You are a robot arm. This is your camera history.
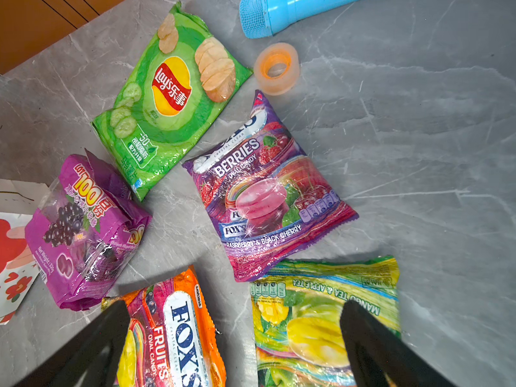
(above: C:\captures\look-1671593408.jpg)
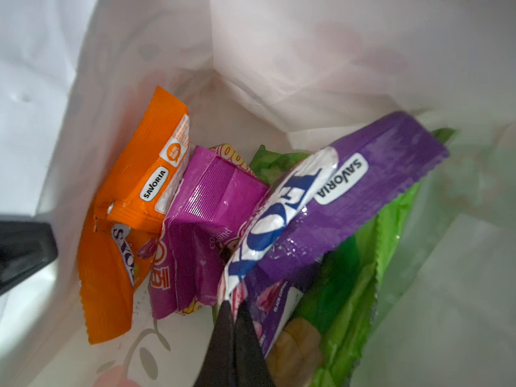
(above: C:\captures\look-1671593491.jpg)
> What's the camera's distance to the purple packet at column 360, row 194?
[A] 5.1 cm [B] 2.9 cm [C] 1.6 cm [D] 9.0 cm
[D]
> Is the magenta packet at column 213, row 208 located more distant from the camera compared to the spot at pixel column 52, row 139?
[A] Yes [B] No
[A]
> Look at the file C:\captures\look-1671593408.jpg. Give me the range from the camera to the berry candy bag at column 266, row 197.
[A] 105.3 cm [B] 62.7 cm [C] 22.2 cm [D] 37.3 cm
[C]
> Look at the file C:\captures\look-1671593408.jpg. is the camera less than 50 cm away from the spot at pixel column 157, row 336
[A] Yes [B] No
[A]
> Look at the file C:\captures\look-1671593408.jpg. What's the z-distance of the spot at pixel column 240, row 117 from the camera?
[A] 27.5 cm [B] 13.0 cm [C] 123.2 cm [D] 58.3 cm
[A]
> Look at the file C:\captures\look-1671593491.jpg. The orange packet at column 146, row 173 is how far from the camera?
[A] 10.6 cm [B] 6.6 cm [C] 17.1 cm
[A]
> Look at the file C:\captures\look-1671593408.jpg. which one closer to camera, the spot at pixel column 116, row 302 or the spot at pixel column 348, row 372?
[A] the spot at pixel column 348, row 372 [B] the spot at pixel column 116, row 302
[B]
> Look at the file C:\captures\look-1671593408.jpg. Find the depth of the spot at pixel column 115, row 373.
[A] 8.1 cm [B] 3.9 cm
[A]
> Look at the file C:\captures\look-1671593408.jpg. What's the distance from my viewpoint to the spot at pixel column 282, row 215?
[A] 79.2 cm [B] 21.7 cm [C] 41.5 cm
[B]
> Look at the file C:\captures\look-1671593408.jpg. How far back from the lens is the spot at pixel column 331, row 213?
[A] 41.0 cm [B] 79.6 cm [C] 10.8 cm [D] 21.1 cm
[D]
